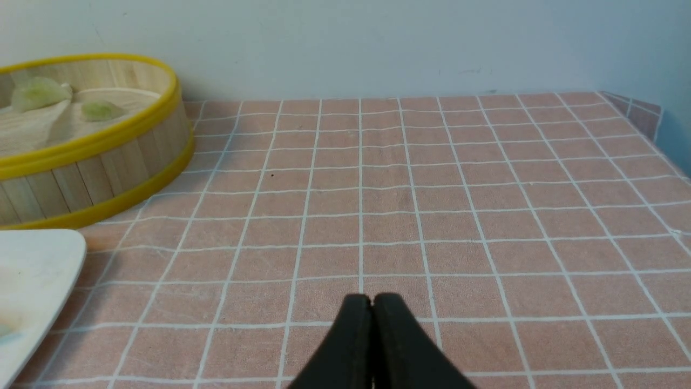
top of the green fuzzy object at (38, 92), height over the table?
Its top is 5.5 centimetres up.
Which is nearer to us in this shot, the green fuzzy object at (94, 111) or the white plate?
The white plate.
